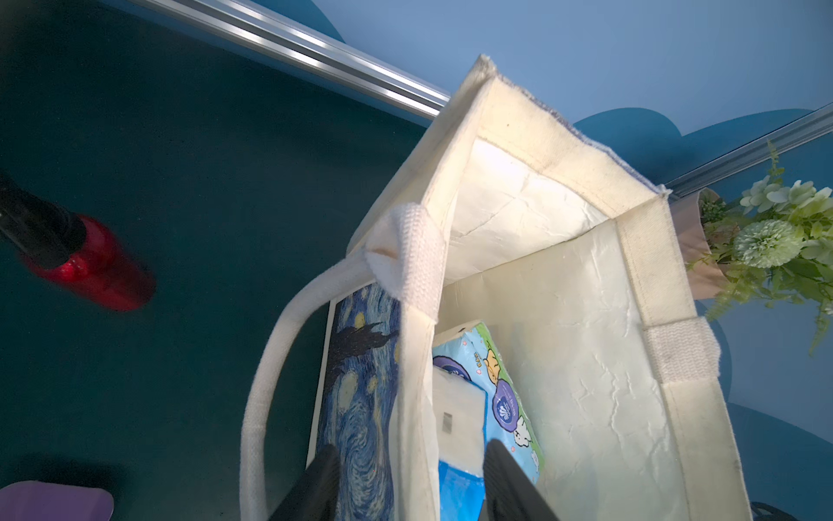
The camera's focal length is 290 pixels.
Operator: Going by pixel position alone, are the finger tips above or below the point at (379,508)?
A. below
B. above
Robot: B
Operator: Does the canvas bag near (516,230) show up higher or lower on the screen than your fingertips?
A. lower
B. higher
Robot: B
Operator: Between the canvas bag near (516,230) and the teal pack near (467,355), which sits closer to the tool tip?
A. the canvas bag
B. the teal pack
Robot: B
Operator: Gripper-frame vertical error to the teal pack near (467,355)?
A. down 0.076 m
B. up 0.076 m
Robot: A
